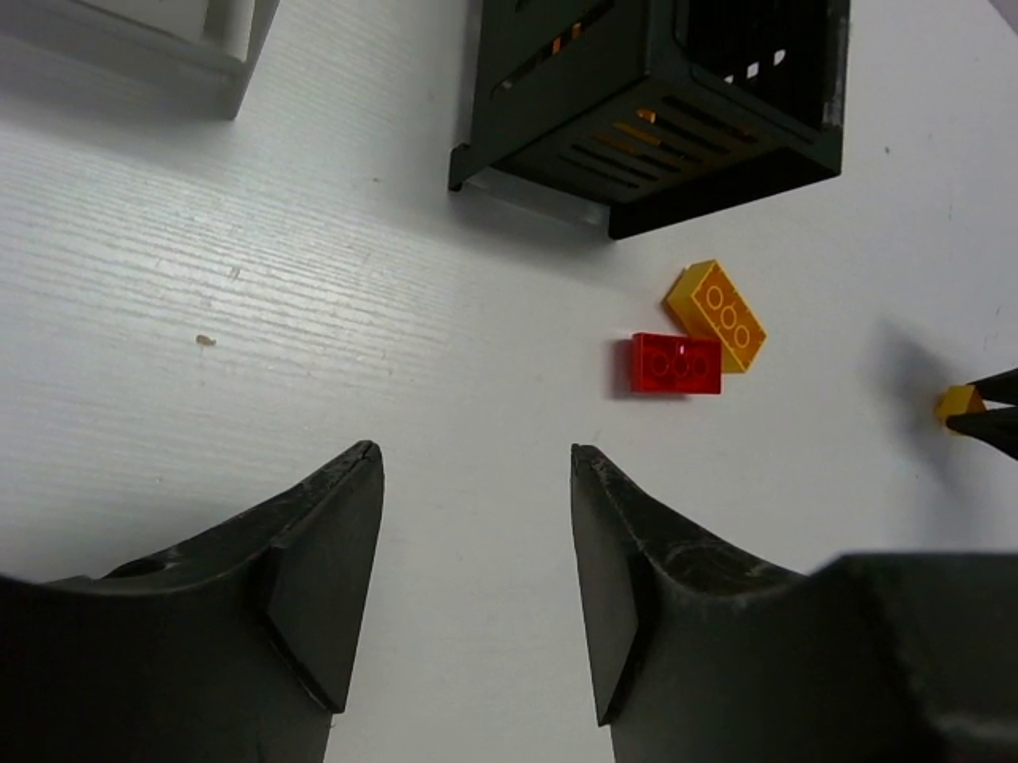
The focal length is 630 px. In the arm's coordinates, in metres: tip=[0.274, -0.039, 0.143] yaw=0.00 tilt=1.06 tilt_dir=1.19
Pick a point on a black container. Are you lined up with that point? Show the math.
Black container: at (670, 112)
Where the gripper would land if it went straight down: (312, 442)
Offset right in the picture ≈ 0.088 m
Offset up in the picture ≈ 0.117 m
Picture right, in the arm's axes = (cos(yaw), sin(yaw)) = (cos(0.00), sin(0.00)) = (1.000, 0.000)
Picture up, in the arm's axes = (-sin(yaw), cos(yaw)) = (0.000, 1.000)
Move = offset right * picture right + offset up * picture up = 0.088 * (1.000, 0.000) + 0.117 * (0.000, 1.000) = (0.088, 0.117) m
New position = tip + move = (0.274, -0.039) + (0.088, 0.117) = (0.362, 0.078) m
Length of the move = sqrt(0.088^2 + 0.117^2) = 0.146 m
Lined up (within 0.02 m)? 0.146 >= 0.02, so no
